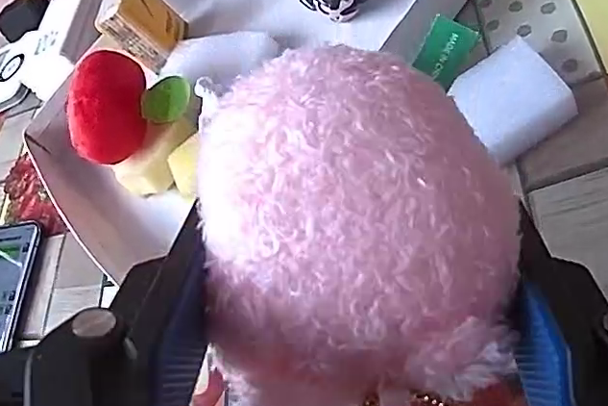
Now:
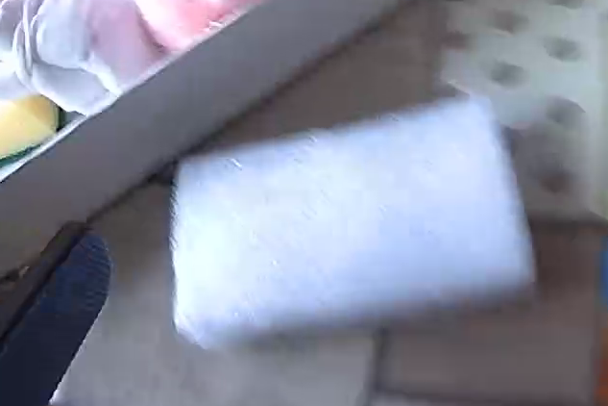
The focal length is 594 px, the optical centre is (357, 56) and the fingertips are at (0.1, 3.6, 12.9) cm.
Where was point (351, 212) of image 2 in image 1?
[476, 109]
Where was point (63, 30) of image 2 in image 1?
[278, 89]
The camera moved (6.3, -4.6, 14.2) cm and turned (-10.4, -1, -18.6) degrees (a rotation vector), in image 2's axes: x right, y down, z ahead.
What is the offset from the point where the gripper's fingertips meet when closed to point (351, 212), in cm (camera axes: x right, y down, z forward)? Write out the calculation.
In image 1: (476, 109)
Lens distortion: small
With the camera's turn undone = (476, 109) rotated by (10.4, 1, 18.6) degrees = (480, 40)
Shift in y = 40 - 212 = -172 px
Pixels from centre = 40 - 56 = -16 px
Depth = (focal length · move down - pixels from centre · move ahead) / shift = (594 · (-4.6) - (-16) · 14.2) / (-172) = (-2732.4 - (-227.2)) / (-172) = -2505.2 / (-172) = 14.6 cm
Right of the camera = (x - centre x) · depth / focal length = (351 - 357) · 14.6 / 594 = -0.1 cm
Down from the camera = (y - centre y) · depth / focal length = (212 - 56) · 14.6 / 594 = 3.8 cm
Offset = (right, down, depth) - fingertips = (-0.1, 3.8, 14.6) - (0.1, 3.6, 12.9) = (-0.2, 0.2, 1.7) cm
Between the fingers? maybe
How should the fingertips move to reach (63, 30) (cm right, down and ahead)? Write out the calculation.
In image 1: (278, 89)
Lens distortion: too large to triangulate
Estimated depth ≈ 16.3 cm
Right of the camera ≈ -8.8 cm
Down from the camera ≈ -0.8 cm
Offset = (right, down, depth) - fingertips = (-8.8, -0.8, 16.3) - (0.1, 3.6, 12.9) = (-8.9, -4.4, 3.4) cm
Between the fingers? no
